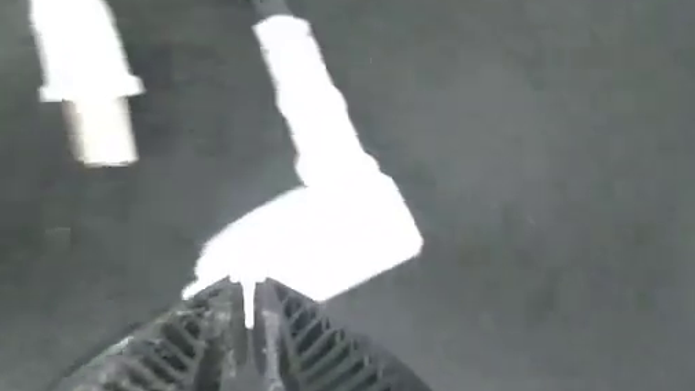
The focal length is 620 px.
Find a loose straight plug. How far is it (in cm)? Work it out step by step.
Position in the image: (73, 30)
Edges: (36, 44), (111, 14)
Span in pixels = √((111 - 36)² + (44 - 14)²) = 81 px
Real span ≈ 2.0 cm
Distance from the camera = focal length · real span / span in pixels = 620 · 2.0 / 81 = 15.3 cm
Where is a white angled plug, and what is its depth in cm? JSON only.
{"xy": [311, 234], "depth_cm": 14.8}
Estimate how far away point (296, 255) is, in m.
0.147
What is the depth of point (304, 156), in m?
0.160
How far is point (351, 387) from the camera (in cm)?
9.8
